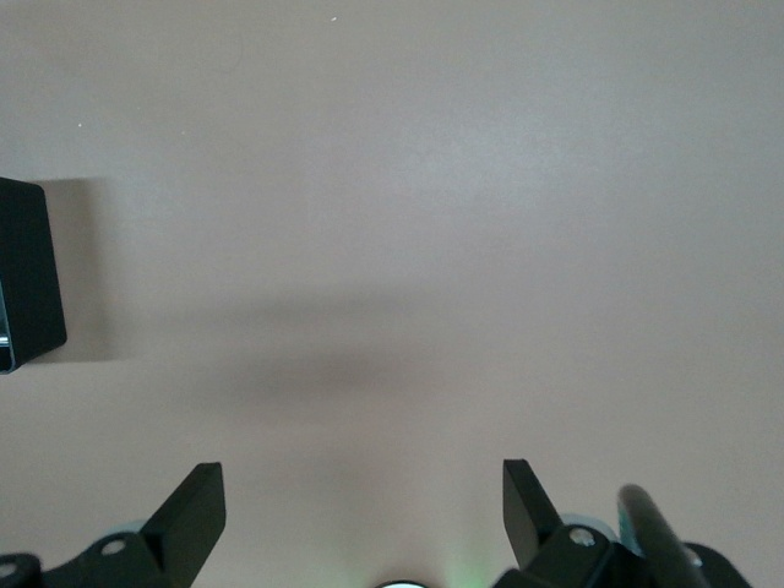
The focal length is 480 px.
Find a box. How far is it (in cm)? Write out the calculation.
Position in the image: (23, 275)
Endpoints: (33, 184), (33, 359)
Span in pixels = 359 - 184 = 175 px
True span: about 22.8 cm
Distance = focal length * true span / span in pixels = 480 * 22.8 / 175 = 62.5 cm
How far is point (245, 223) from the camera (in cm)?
63.6
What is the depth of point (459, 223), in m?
0.623
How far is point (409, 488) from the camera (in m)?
0.687
